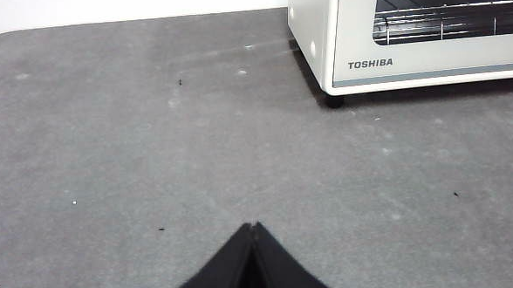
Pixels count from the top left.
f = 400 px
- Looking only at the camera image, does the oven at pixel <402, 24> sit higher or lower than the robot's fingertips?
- higher
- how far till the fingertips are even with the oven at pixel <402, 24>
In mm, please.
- 254 mm
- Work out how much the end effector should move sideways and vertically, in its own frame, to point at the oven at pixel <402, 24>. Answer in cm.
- 12.8 cm to the right; 5.7 cm up
